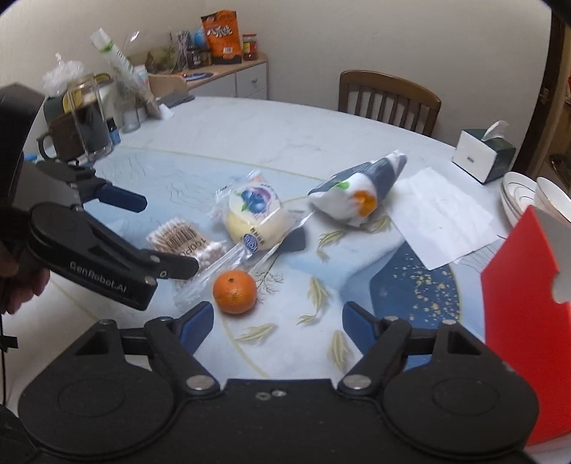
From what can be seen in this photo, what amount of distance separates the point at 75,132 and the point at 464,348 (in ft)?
2.15

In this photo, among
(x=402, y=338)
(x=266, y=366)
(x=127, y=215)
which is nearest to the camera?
(x=402, y=338)

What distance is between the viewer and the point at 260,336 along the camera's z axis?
20.8 centimetres

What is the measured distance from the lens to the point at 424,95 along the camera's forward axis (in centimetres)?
83.6

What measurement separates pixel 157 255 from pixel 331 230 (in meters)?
0.19

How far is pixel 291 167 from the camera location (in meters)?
0.38

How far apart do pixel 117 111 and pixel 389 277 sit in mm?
635

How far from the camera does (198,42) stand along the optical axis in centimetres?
92.4

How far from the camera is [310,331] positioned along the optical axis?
8.30 inches

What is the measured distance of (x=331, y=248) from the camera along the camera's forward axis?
0.27 metres

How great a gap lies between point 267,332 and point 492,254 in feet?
0.99

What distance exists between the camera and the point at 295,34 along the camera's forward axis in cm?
92.7

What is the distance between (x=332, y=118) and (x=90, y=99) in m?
0.51

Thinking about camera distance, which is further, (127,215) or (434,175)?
(434,175)

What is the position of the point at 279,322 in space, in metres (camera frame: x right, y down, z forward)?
(0.000, 0.066, 0.216)

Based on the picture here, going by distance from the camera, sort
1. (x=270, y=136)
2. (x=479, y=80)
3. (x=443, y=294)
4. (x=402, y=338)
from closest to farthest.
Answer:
(x=402, y=338) < (x=443, y=294) < (x=270, y=136) < (x=479, y=80)

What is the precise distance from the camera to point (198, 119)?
20.77 inches

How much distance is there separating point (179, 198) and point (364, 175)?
0.756 ft

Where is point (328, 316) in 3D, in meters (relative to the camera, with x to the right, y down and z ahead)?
(0.042, 0.062, 0.220)

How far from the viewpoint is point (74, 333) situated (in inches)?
7.52

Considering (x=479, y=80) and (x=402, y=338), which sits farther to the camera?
(x=479, y=80)

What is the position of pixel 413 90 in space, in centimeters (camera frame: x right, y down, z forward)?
(55.3, -63.4, 86.7)

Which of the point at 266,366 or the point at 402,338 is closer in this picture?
the point at 402,338
